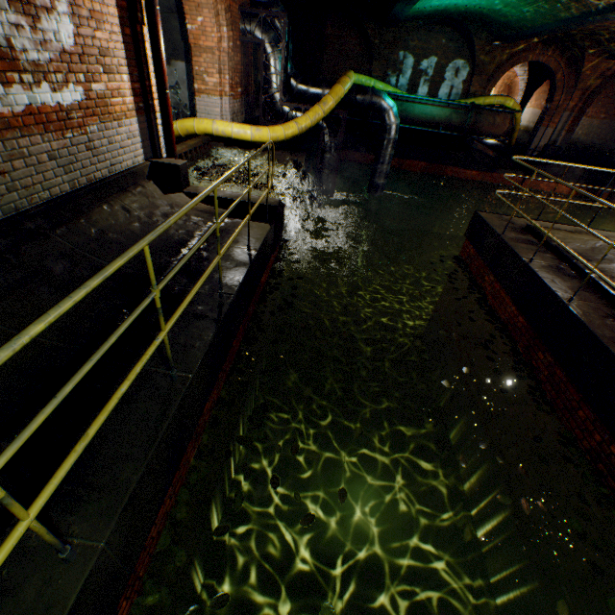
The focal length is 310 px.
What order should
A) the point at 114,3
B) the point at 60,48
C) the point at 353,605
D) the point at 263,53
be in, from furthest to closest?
the point at 263,53 → the point at 353,605 → the point at 114,3 → the point at 60,48

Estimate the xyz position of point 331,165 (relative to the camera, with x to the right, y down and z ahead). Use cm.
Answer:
(81, -490, 1063)

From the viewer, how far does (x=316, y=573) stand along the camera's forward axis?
5.69 m

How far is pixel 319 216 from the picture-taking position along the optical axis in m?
11.6

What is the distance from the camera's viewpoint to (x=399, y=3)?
31.2 ft

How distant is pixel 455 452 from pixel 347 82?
10.7 meters

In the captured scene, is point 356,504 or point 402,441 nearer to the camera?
point 356,504

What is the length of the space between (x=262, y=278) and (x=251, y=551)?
4.95 m

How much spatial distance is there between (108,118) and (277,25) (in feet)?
26.0

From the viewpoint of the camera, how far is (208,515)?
176 inches

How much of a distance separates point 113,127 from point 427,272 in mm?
14831

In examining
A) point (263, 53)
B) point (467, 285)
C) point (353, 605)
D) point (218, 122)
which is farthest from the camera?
point (263, 53)

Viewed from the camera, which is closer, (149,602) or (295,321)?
(149,602)

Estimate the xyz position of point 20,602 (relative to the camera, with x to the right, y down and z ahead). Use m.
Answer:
(-1.42, 1.46, 1.52)

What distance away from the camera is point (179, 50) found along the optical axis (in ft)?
26.9

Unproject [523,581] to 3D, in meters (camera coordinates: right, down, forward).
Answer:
(3.21, 4.08, 4.58)

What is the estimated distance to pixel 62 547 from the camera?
158cm

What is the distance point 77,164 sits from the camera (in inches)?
155

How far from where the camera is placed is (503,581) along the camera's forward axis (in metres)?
4.97

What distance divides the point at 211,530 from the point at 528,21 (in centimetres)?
1702

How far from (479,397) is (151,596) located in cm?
627

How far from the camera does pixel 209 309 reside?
11.4 ft

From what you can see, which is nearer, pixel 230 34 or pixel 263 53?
pixel 230 34
